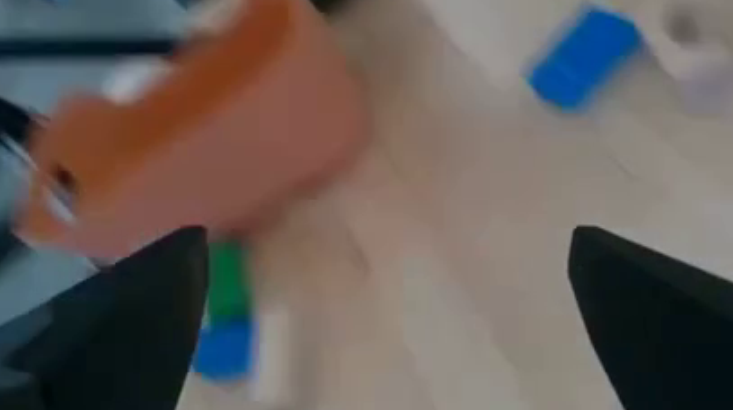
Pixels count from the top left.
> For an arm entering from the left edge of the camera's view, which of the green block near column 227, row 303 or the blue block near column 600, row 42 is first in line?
the green block
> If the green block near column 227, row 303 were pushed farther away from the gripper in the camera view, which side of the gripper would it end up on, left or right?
left
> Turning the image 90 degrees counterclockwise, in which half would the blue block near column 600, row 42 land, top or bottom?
top
